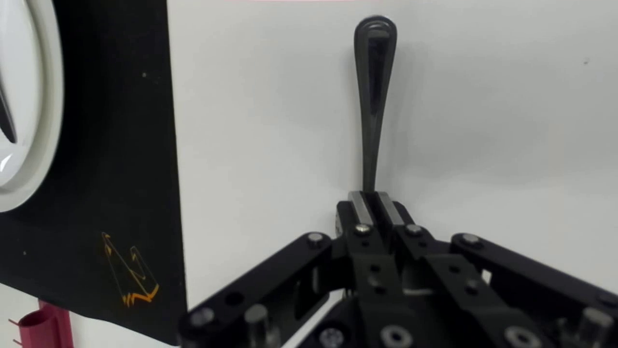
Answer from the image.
camera range to the point at (137,208) = 264 mm.
the point at (399,220) to the point at (150,175) dist = 187 mm.
the point at (150,175) z distance from camera = 252 mm.
the point at (298,14) vs the point at (136,16) closest = The point at (298,14).
viewer distance to the point at (399,220) = 141 mm.
